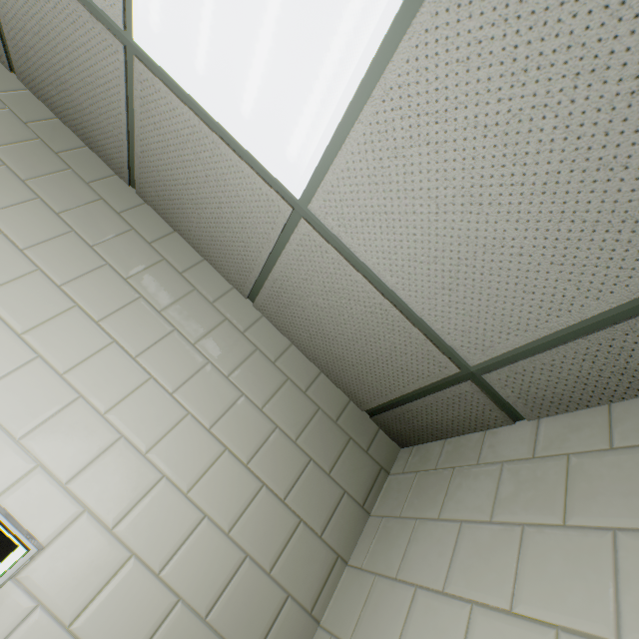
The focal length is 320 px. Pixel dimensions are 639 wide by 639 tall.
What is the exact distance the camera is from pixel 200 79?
4.11 feet

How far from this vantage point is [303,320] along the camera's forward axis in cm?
178

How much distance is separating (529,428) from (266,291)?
140 cm

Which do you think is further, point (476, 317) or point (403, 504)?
point (403, 504)

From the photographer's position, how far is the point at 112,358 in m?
1.50

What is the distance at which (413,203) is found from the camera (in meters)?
1.07

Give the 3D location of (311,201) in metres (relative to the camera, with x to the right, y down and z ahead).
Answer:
(-0.03, -0.49, 1.31)

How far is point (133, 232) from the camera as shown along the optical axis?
1843mm

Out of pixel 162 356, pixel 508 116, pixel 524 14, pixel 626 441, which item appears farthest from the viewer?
pixel 162 356

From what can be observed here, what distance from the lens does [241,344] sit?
1820mm

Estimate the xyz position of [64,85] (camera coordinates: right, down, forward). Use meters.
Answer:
(-1.39, -1.28, 1.75)

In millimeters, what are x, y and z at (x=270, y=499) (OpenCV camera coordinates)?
(-236, 861, 1526)

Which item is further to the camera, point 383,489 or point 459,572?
point 383,489

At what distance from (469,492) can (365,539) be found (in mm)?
613

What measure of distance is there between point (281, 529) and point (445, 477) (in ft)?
2.62

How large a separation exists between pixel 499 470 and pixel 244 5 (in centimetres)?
186

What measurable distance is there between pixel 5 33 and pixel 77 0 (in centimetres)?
84

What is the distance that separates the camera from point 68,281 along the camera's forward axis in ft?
5.16

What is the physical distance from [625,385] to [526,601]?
2.35 ft

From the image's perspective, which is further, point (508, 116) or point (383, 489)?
point (383, 489)

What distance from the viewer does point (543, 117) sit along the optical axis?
781 millimetres

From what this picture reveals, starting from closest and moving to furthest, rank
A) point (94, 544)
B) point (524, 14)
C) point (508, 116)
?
point (524, 14), point (508, 116), point (94, 544)

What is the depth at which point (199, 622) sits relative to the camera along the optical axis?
4.02ft
